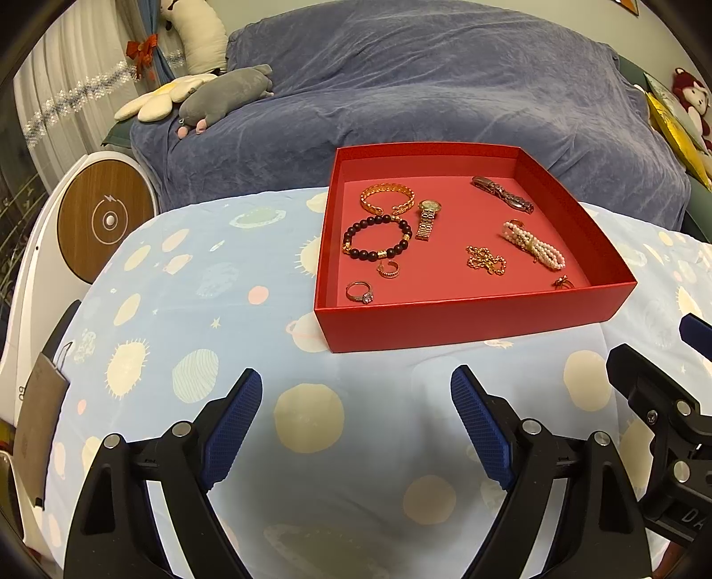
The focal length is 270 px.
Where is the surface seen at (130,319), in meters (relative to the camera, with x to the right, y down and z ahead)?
(-0.255, 0.023, 0.231)

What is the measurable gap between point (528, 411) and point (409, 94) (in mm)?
856

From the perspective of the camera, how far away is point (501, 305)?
0.471ft

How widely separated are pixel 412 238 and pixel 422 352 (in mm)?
117

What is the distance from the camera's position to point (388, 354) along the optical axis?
18.0cm

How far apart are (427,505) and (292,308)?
16.9 cm

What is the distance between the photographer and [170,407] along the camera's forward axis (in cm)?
16.7

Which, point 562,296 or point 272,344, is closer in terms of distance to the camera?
point 562,296

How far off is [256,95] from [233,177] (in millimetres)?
444

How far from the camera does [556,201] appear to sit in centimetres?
22.6

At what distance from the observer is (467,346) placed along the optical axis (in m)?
0.176

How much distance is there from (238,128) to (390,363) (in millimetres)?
888

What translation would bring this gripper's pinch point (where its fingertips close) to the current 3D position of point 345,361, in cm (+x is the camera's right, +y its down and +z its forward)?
(-0.7, 0.7, 4.9)

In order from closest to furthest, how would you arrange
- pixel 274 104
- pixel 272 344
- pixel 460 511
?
1. pixel 460 511
2. pixel 272 344
3. pixel 274 104

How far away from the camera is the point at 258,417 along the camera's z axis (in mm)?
160

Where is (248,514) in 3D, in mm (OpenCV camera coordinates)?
(-66, 129, 119)

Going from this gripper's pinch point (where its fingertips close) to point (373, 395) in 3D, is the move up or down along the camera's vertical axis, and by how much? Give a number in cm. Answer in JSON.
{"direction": "down", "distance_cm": 2.4}

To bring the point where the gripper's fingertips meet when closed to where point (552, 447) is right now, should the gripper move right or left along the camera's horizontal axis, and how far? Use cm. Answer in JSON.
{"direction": "right", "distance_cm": 5.5}

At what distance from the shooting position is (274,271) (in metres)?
0.243

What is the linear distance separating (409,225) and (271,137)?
2.190ft

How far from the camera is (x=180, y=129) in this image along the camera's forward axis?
0.757 meters

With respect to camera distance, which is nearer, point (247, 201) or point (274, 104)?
point (247, 201)

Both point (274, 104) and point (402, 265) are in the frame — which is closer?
point (402, 265)

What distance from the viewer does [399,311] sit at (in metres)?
0.146

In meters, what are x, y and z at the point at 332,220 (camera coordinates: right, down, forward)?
(-0.021, -0.065, 0.221)

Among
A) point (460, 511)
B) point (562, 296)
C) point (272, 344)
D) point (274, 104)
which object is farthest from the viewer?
point (274, 104)

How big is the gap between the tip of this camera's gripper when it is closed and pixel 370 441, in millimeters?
51
